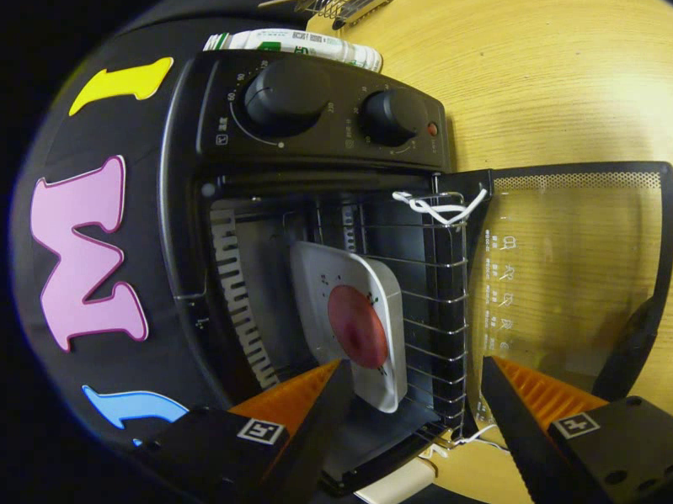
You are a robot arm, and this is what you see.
I need to know which is nearer the camera, the wooden tabletop at [613, 90] or the toaster oven at [311, 216]. Reply in plain English. Closer: the wooden tabletop
Looking at this photo, what's the depth of the surface at [476, 218]? Reply in plain English. That's 16.8cm.
Need the closer of the surface at [393, 357] and the surface at [301, 93] to the camera. Reply in plain English. The surface at [301, 93] is closest.
Find the distance between the surface at [580, 179] and the camera. Reply in plain English. About 10.3cm.
In this image, which is closer: the surface at [278, 134] or the surface at [468, 356]? Reply in plain English. The surface at [278, 134] is nearer.
